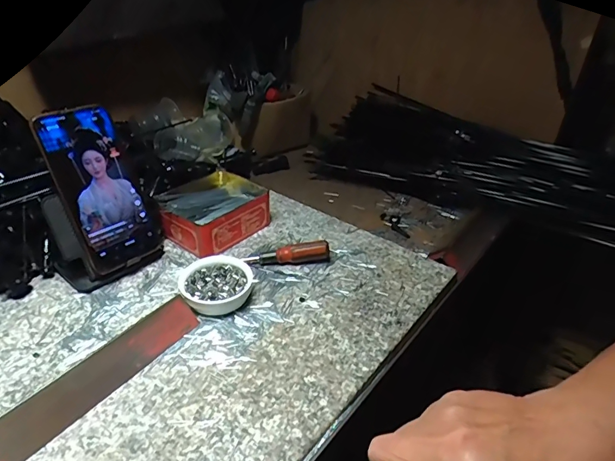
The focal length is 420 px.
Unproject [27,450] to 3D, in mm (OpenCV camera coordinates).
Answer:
(-200, 158, 301)

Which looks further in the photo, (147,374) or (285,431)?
(147,374)

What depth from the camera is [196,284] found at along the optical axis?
1.450ft

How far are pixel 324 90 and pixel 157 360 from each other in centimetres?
69.9

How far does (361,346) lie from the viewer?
1.308 ft

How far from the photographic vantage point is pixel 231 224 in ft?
1.681

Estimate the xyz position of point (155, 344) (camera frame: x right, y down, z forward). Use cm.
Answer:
(-13.9, 10.4, 38.5)

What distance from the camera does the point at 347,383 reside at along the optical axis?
36.1 centimetres

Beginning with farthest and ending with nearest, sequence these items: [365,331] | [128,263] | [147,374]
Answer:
1. [128,263]
2. [365,331]
3. [147,374]

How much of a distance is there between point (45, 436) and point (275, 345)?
0.188 meters

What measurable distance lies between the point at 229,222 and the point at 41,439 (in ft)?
0.908

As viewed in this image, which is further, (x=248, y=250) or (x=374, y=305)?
(x=248, y=250)

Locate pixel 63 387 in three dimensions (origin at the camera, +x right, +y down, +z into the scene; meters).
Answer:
(-0.190, 0.122, 0.328)

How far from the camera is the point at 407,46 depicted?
72.7 cm

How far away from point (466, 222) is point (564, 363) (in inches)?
27.99

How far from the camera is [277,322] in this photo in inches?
16.52

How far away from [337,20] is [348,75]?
0.345 ft

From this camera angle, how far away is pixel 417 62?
73.9 cm

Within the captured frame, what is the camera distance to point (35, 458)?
30.1 centimetres

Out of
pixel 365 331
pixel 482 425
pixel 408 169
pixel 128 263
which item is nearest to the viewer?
pixel 482 425

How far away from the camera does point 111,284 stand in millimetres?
463

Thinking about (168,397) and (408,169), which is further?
(408,169)

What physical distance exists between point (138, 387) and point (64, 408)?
0.054 m
